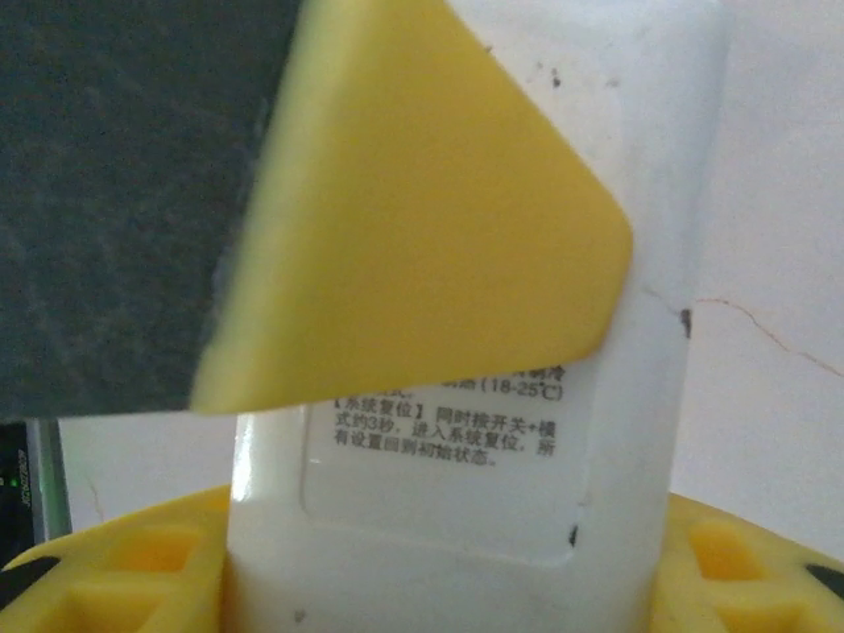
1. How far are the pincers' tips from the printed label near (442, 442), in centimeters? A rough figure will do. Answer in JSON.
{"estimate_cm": 4}
